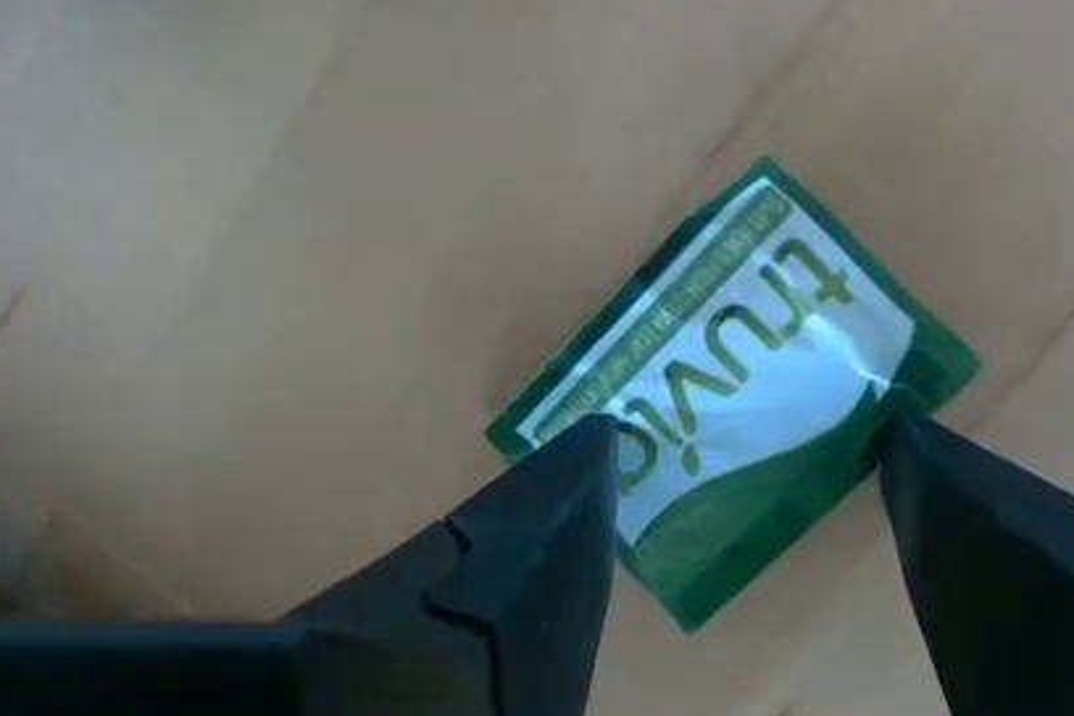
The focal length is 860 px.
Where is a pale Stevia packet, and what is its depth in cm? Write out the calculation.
Position in the image: (762, 343)
Edge pixels: (622, 290), (838, 501)
Size in the image = √((838 − 622)² + (501 − 290)²) = 302 px
Physical size ≈ 3.8 cm
Depth = focal length × physical size / size in the image = 860 × 3.8 / 302 = 10.8 cm
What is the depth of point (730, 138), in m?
0.10
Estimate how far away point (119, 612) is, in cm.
12.6
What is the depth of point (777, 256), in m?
0.10
